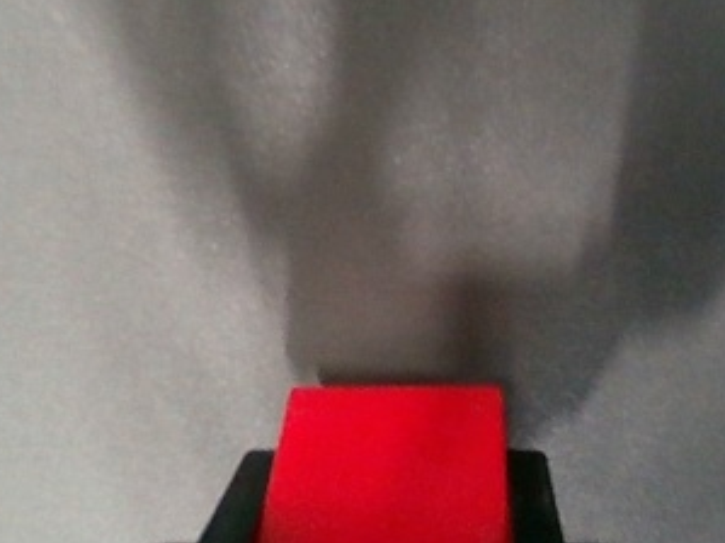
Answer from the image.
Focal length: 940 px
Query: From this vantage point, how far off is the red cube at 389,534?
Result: about 13.1cm
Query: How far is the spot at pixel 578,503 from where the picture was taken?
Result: about 18.2cm
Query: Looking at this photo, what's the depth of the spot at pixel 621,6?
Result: about 11.7cm
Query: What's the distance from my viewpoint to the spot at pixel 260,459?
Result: about 16.1cm
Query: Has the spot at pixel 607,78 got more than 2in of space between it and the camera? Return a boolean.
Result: true
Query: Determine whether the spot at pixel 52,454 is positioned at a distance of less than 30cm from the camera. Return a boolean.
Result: true
